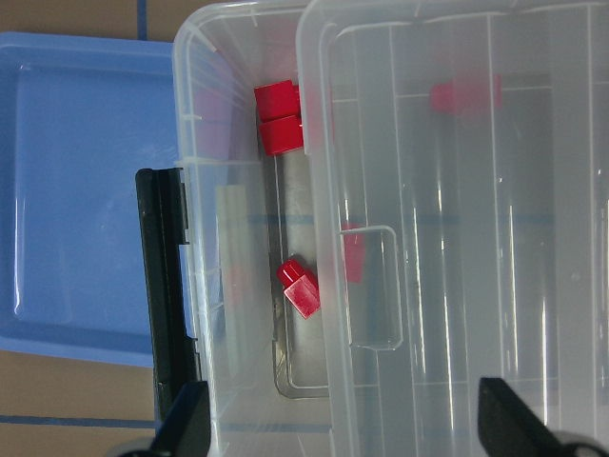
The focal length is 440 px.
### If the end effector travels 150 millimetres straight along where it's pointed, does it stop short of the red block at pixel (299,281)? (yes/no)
Yes

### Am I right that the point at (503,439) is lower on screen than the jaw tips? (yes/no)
Yes

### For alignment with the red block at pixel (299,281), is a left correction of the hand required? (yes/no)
Yes

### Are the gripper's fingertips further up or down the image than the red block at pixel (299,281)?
Down

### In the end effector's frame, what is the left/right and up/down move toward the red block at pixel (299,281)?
Left: 22 millimetres, down: 25 millimetres

